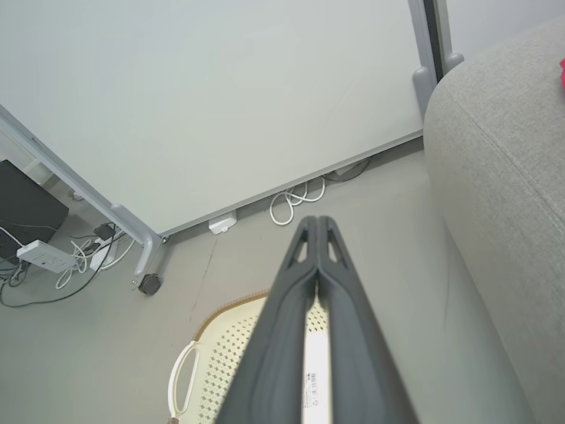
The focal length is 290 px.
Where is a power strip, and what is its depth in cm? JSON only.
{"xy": [40, 254], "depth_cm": 102.8}
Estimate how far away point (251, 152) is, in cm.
78.8
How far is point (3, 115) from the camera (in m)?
0.669
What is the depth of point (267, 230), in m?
0.882
